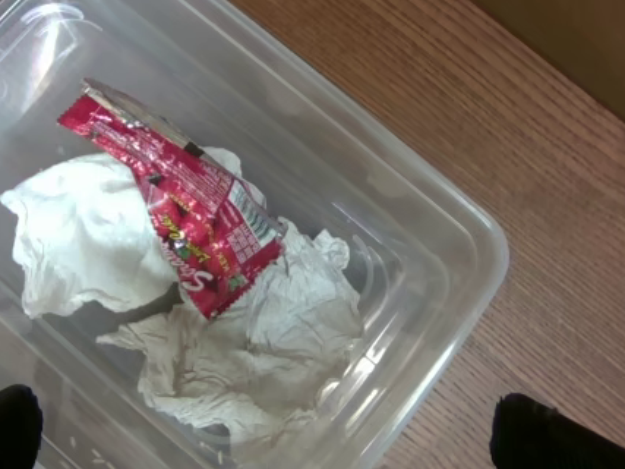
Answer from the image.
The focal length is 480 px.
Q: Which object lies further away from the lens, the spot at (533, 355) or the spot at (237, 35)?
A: The spot at (533, 355) is further.
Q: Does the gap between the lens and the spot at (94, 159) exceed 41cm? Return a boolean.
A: False
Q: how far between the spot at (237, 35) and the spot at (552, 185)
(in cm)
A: Estimated: 21.5cm.
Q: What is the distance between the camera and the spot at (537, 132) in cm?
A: The depth is 31.1cm.
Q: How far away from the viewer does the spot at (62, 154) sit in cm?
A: Approximately 28.0cm.
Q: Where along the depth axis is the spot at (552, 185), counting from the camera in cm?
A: I'd say 30.8cm.
